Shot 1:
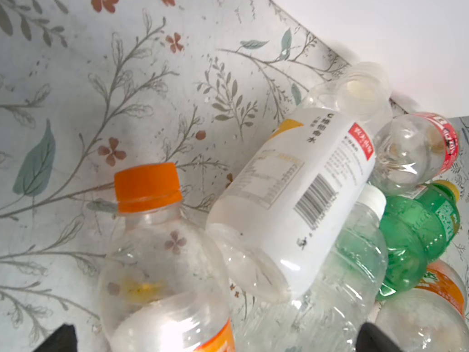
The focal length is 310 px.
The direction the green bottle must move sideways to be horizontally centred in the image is left.
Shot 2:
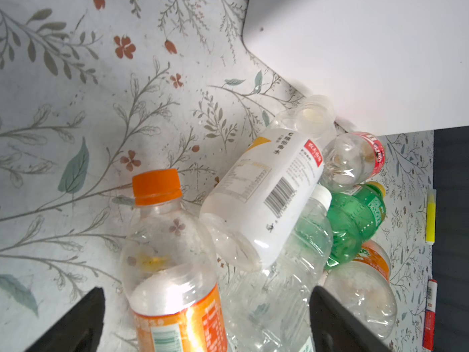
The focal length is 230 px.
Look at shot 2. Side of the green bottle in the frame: right.
